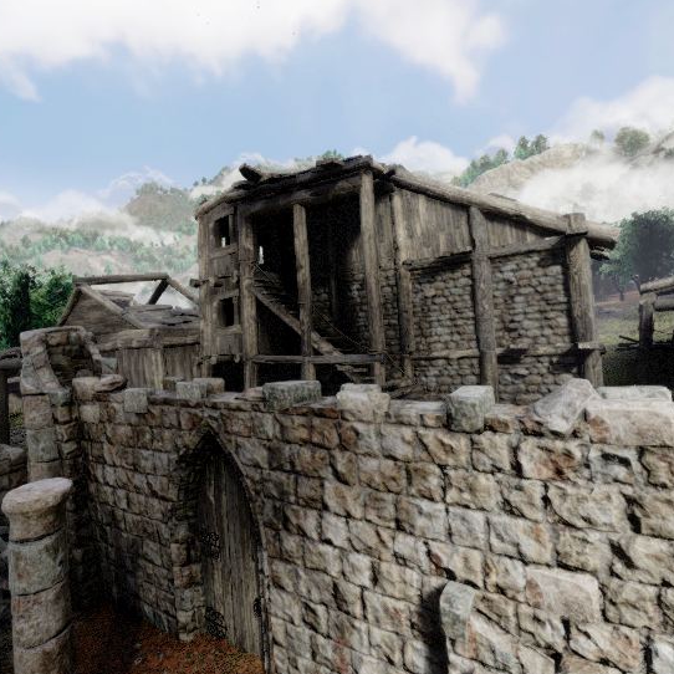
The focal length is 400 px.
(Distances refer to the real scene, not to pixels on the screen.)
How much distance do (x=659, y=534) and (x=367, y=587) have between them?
3.04 metres

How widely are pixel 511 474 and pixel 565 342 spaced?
8.45 m

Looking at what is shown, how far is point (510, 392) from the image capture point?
11637mm

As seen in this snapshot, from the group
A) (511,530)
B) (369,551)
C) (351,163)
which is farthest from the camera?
(351,163)

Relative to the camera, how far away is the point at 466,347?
1222 centimetres

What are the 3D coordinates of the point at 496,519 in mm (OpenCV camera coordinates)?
(1614, 1851, 4028)

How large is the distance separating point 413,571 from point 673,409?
9.90 ft

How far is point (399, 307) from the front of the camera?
43.2 feet

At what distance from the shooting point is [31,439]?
299 inches

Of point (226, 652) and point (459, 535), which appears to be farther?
point (226, 652)

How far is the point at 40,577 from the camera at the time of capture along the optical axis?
3.73 metres

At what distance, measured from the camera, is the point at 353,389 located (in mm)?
5467

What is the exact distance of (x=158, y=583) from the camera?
6775mm

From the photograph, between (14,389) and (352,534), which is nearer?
(352,534)

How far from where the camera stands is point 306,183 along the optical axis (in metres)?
12.1

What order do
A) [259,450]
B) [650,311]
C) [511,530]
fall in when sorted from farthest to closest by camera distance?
[650,311] > [259,450] > [511,530]

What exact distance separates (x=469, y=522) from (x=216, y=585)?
15.3ft

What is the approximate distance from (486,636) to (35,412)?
8478 mm

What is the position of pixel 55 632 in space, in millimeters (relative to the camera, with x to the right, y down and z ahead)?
(-2852, 2988, 3780)

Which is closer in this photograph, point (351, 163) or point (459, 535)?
point (459, 535)

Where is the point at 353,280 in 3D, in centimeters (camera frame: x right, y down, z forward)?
(56, -196, 1401)

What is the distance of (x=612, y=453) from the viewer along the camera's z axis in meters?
3.54

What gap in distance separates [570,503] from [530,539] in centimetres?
54
